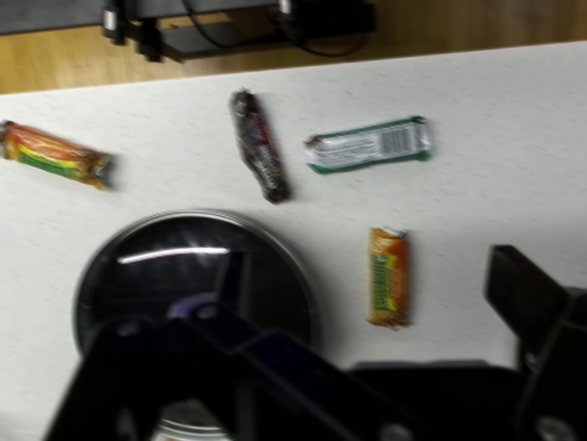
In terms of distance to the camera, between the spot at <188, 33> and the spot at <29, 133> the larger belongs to the spot at <188, 33>.
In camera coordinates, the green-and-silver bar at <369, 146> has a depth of 47.4 centimetres.
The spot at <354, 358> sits 56.2 centimetres from the camera.
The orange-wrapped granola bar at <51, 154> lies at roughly 49.3 centimetres from the camera.
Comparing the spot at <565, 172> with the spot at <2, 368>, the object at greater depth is the spot at <2, 368>.
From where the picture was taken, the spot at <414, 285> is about 53.5 centimetres away.
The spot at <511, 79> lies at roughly 47.7 centimetres from the camera.
